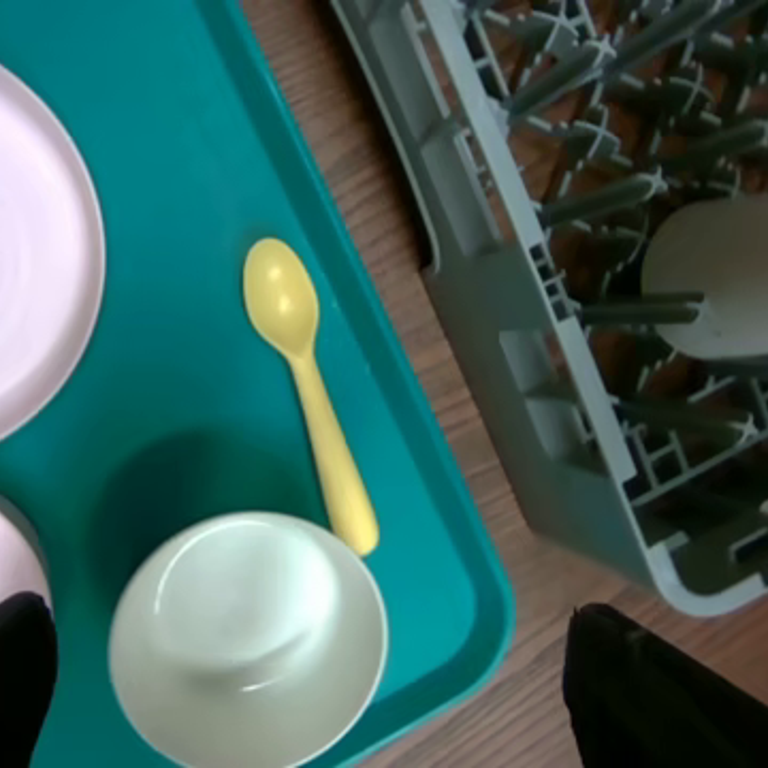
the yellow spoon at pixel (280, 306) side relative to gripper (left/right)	Left.
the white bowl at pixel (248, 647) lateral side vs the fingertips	Left.
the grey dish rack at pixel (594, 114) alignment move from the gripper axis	138 mm to the right / 43 mm up.
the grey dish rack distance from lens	340 mm.
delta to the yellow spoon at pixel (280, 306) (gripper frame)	16 mm to the left / 36 mm down / 235 mm forward.
